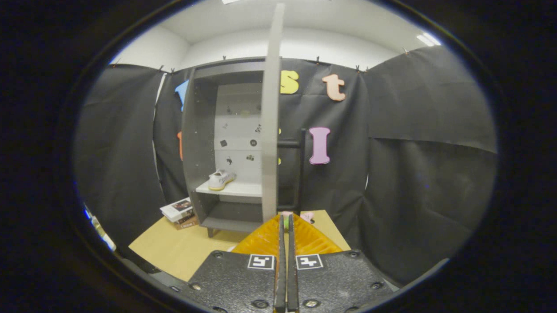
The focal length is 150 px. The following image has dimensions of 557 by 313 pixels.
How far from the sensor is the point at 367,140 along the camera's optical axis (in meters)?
0.86

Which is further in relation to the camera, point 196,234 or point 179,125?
point 179,125

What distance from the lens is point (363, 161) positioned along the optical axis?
86.4cm

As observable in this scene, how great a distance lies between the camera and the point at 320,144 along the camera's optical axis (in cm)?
83.1

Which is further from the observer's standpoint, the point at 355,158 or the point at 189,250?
the point at 355,158

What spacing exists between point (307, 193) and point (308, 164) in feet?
0.70

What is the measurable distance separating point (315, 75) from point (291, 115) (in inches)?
15.21

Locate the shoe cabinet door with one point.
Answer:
(270, 117)

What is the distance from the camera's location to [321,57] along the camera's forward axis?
785 millimetres

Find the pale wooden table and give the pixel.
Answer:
[173, 251]

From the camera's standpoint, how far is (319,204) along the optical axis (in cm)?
87.8

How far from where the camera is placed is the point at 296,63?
771 mm

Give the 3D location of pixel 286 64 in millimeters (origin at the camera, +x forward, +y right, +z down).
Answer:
(767, 46, -689)

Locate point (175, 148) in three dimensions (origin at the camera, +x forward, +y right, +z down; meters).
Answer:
(0.775, -0.667, -0.072)

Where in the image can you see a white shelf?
(235,189)

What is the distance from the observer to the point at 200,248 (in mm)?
240

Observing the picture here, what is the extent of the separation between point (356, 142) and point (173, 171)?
1.23 m

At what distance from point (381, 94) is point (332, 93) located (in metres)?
0.37

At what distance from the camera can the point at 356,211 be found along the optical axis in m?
0.86

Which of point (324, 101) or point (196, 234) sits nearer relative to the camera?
point (196, 234)

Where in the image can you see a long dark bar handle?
(300, 168)
